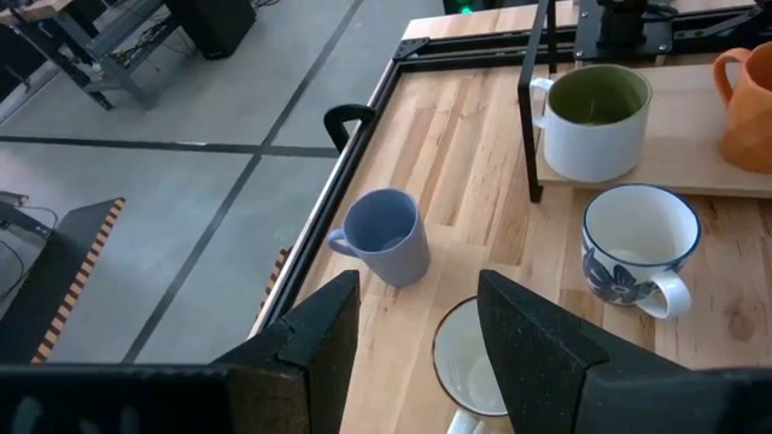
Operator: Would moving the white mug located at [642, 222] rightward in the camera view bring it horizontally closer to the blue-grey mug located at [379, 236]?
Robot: no
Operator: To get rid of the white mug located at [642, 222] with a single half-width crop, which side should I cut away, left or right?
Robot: right
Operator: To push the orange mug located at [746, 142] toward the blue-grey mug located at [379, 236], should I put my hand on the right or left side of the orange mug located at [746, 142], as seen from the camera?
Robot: right
